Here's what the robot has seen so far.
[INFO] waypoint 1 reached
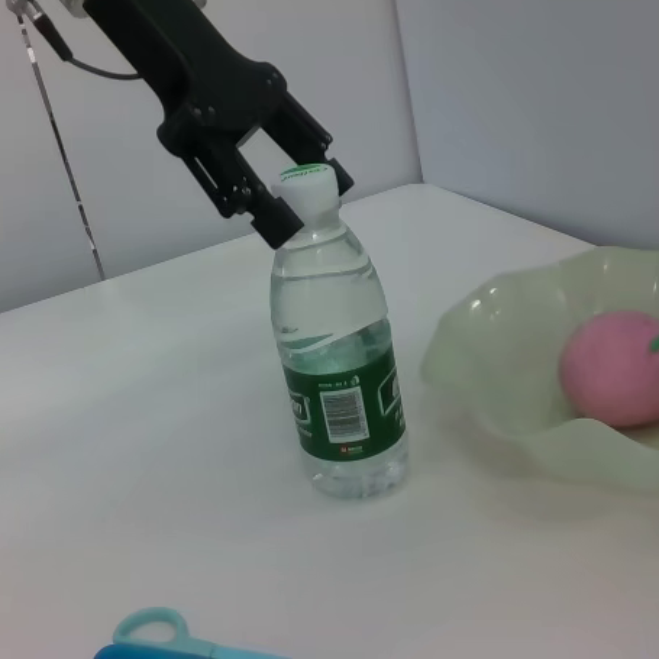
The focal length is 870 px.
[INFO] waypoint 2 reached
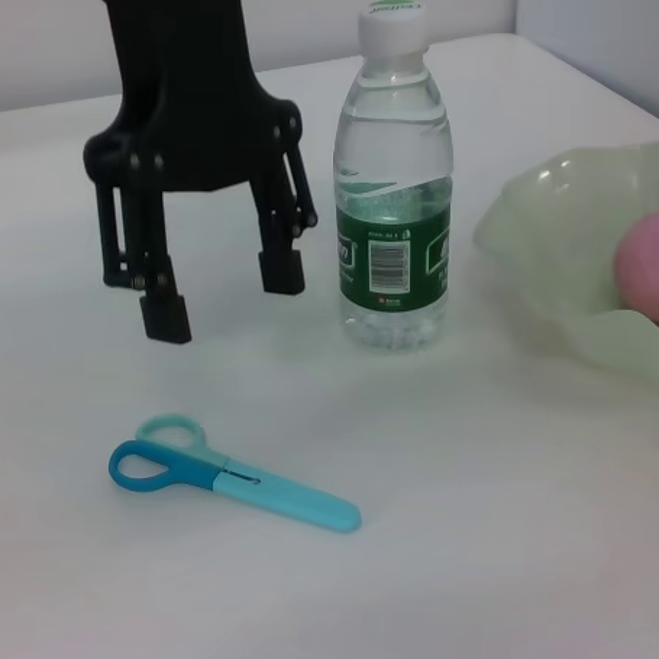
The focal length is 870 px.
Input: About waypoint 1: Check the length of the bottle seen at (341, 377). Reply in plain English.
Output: From one end to the other, the bottle seen at (341, 377) is roughly 0.179 meters.
